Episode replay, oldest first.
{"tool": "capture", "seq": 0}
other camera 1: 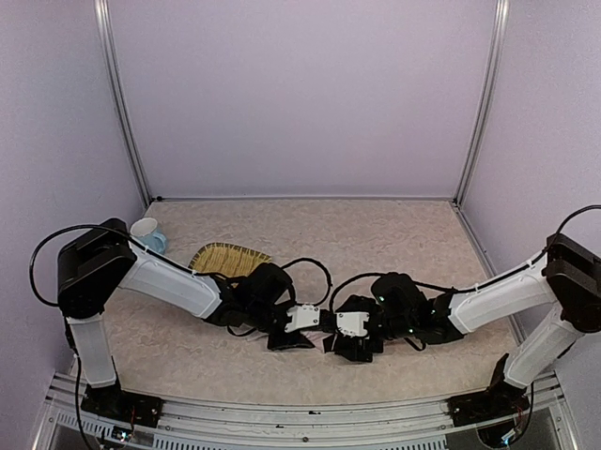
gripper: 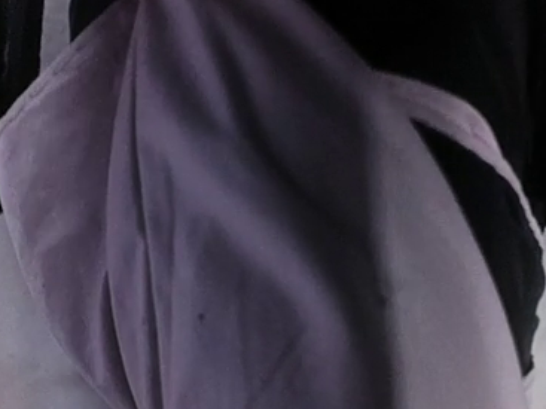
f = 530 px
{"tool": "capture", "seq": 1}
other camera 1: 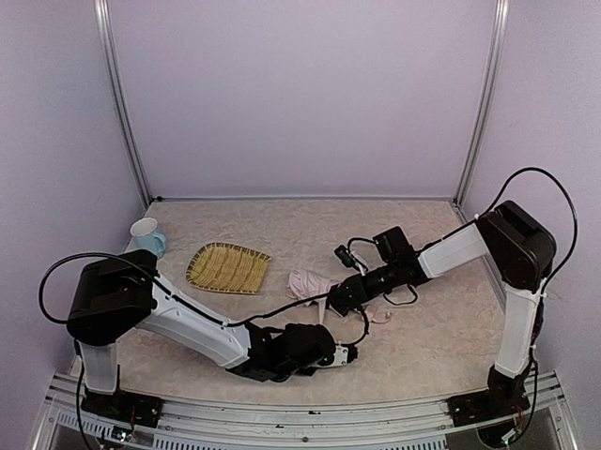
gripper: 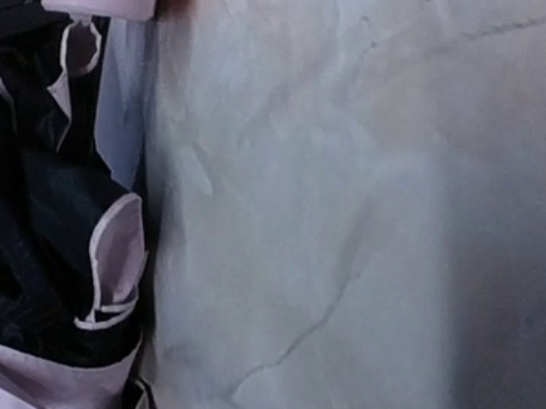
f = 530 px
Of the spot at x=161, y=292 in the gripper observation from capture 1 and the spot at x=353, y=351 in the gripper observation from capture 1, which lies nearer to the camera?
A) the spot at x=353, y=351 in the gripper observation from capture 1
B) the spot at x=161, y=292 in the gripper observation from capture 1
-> A
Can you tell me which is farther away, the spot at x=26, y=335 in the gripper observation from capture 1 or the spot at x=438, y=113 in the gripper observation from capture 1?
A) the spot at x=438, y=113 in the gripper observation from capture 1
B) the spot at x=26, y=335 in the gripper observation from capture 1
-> B
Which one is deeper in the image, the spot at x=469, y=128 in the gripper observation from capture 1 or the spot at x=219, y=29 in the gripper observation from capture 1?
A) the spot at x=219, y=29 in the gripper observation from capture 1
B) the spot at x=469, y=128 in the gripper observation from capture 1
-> A
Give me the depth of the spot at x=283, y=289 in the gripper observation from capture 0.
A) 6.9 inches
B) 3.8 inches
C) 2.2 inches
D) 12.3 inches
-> C
